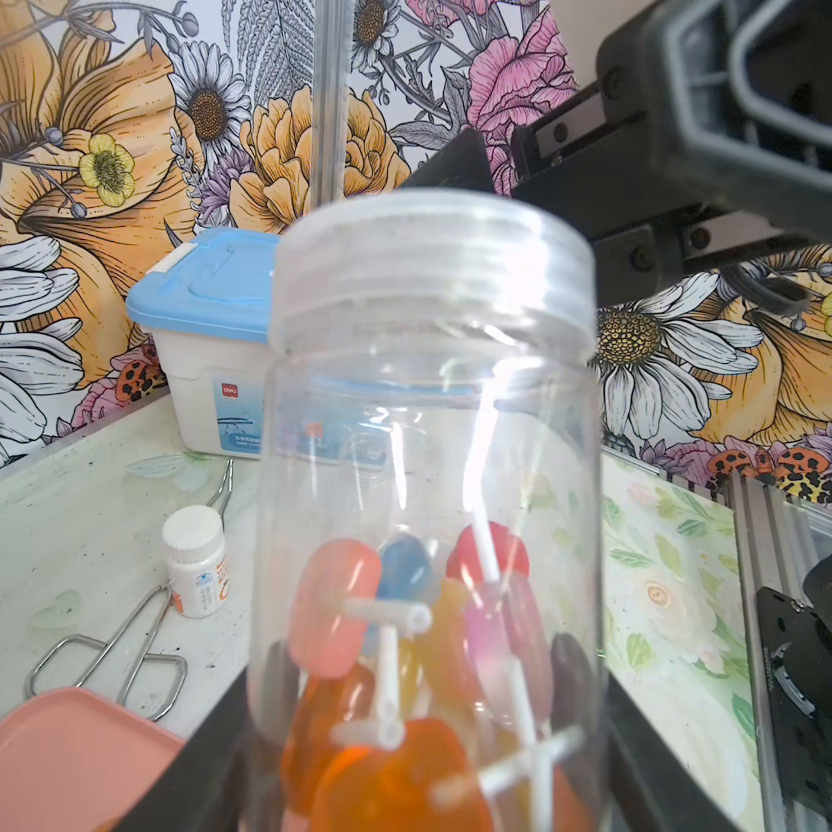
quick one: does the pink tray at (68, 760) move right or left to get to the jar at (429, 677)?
right

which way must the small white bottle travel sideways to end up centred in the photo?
right

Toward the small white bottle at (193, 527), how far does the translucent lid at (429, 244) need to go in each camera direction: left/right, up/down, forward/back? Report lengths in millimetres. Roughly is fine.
180 left, 108 down and 304 forward

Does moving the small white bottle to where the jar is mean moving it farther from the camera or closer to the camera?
closer

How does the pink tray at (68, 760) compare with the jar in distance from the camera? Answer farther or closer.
farther

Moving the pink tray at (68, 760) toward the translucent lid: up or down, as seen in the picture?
up

